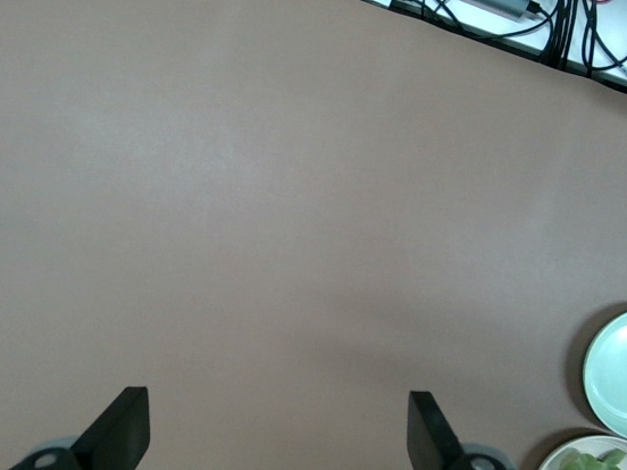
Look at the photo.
(1) How far from the camera would you say the surface at (138, 106) is (cm)? A rough figure will do. Format: JSON
Solution: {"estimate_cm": 62}
(2) What is the depth value of the surface at (332, 58) (cm)? A rough figure will do. Format: JSON
Solution: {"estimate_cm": 63}
(3) How far does the camera sit from the surface at (36, 335) (cm)? A rough figure will do. Format: JSON
Solution: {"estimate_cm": 63}
(4) Distance of the surface at (180, 173) from the lens (cm)? A rough figure will do. Format: JSON
Solution: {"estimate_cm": 63}
(5) What's the distance between the surface at (83, 400) and the surface at (83, 195) (cm)? A rough figure will do. Format: JSON
Solution: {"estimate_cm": 30}
(6) depth from camera for the surface at (83, 195)
Measure in cm. A rough figure will do. Format: JSON
Solution: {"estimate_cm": 62}
